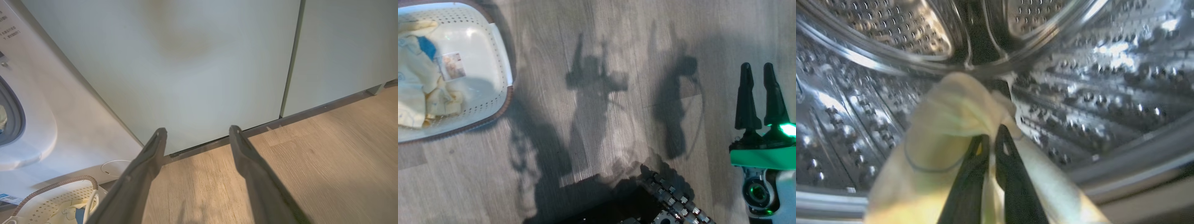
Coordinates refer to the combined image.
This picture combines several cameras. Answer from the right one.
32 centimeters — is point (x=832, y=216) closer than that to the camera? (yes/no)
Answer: yes
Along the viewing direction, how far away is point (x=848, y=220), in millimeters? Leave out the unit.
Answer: 133
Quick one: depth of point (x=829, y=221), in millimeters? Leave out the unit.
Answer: 128
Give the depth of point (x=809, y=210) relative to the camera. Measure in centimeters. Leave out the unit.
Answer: 13
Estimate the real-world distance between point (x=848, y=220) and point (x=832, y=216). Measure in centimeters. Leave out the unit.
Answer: 1
